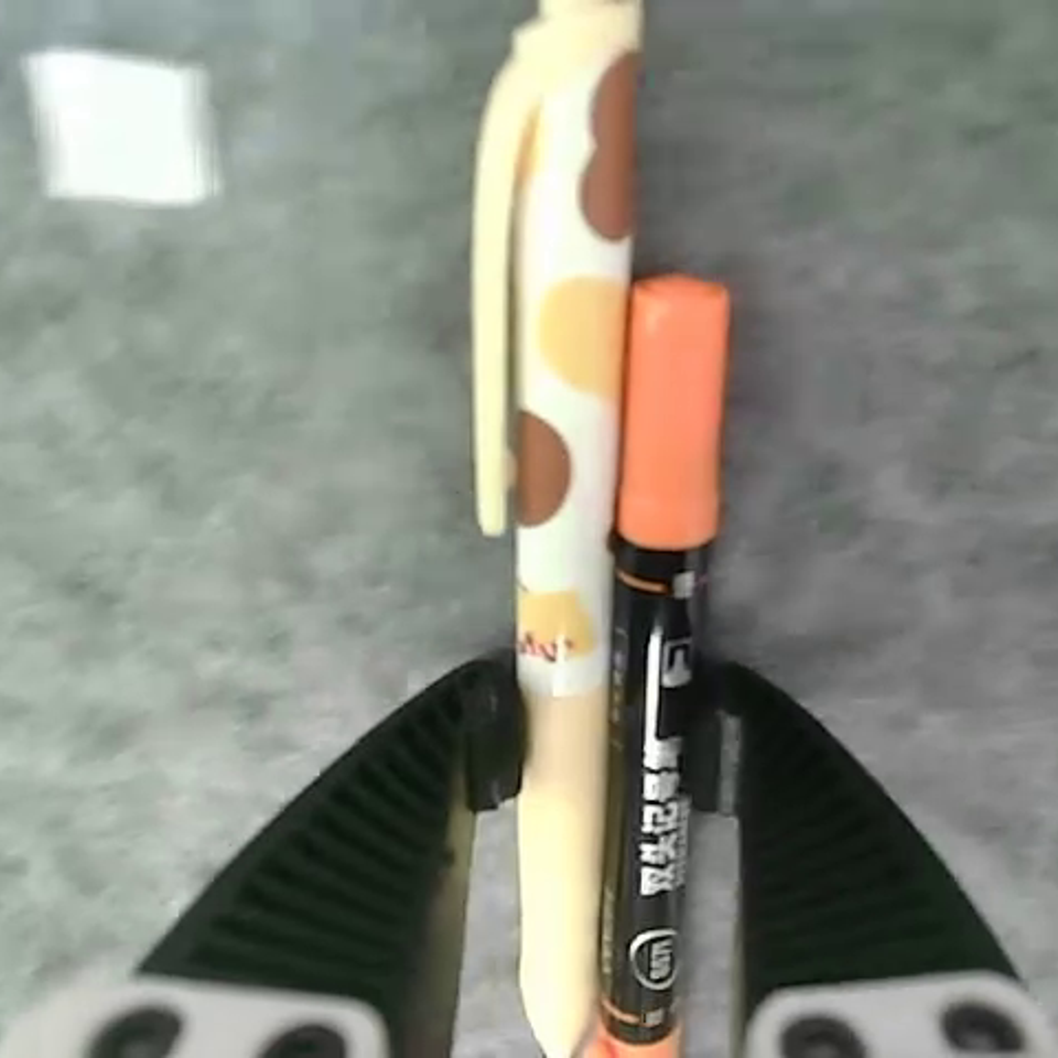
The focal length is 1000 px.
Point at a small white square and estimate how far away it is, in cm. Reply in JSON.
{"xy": [120, 124], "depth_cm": 12.7}
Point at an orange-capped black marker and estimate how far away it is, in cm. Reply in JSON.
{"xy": [664, 554], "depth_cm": 11.9}
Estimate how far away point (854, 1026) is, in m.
0.074
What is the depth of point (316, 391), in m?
0.140
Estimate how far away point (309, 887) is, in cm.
9.0
